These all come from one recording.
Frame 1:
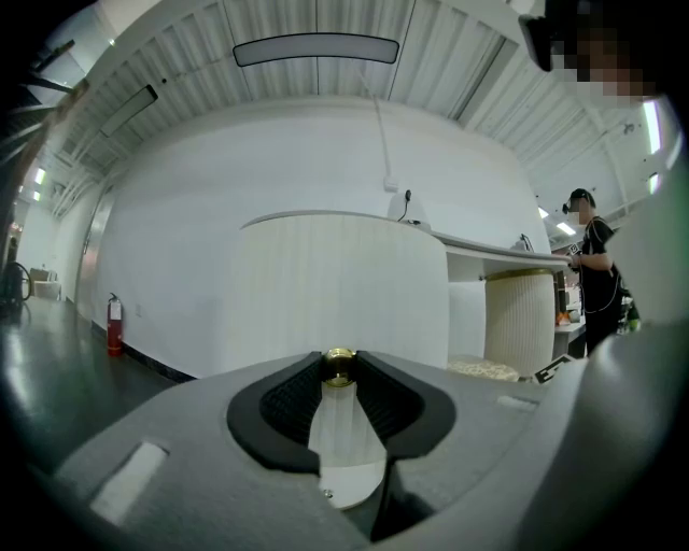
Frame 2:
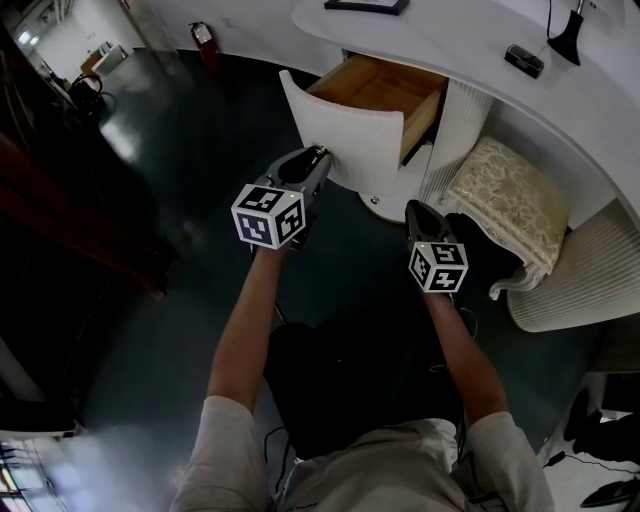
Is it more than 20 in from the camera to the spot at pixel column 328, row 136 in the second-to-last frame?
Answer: yes
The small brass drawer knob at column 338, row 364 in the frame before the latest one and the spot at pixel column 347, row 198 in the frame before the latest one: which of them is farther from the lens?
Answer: the spot at pixel column 347, row 198 in the frame before the latest one
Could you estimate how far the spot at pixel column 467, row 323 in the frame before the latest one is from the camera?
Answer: 32.2 in
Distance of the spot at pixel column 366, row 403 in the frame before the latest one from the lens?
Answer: 3.6 in
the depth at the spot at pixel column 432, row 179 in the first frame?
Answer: 38.5 in
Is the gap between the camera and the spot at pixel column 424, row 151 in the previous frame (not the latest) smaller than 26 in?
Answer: no
